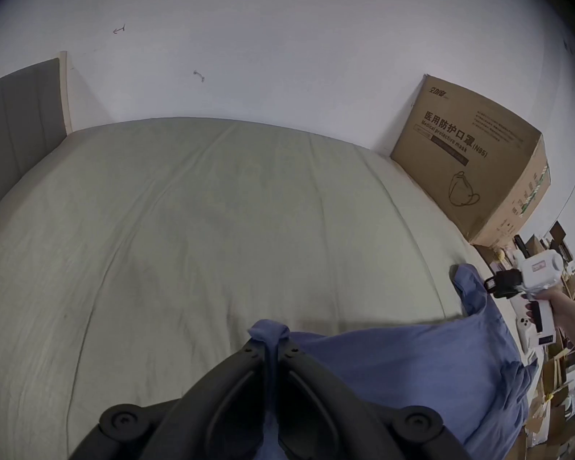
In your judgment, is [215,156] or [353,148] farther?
[353,148]

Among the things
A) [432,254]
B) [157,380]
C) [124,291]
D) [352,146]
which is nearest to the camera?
[157,380]

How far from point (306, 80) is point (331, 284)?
2.513 feet

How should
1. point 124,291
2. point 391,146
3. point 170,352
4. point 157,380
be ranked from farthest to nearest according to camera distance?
point 391,146
point 124,291
point 170,352
point 157,380

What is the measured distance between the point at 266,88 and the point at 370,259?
710 millimetres

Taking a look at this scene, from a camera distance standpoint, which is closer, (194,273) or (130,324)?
(130,324)

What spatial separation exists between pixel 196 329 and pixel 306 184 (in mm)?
344

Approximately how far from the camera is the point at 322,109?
75.7cm

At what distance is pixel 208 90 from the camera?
0.615 m

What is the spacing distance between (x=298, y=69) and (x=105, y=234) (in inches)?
31.26

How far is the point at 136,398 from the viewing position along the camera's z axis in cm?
10.0

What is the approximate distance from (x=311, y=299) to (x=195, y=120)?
70.3 centimetres

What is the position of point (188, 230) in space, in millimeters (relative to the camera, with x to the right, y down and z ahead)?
(-131, -2, 254)

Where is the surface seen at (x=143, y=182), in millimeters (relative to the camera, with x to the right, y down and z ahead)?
(-258, -93, 307)

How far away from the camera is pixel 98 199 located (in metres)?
0.248

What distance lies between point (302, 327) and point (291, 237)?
0.133 meters

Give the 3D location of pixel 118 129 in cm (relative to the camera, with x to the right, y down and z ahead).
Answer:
(-56.3, -36.7, 49.4)

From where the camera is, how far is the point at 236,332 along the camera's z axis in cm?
17.6

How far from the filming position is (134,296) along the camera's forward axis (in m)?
0.167

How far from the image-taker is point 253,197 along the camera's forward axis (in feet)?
1.123

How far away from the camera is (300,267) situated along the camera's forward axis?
10.11 inches

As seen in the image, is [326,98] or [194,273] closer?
[194,273]

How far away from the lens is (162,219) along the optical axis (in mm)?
255
